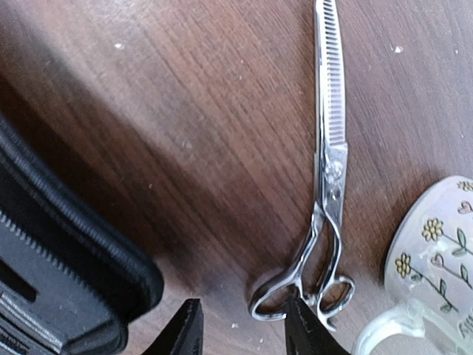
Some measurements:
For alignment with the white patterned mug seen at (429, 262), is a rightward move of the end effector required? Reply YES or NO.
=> YES.
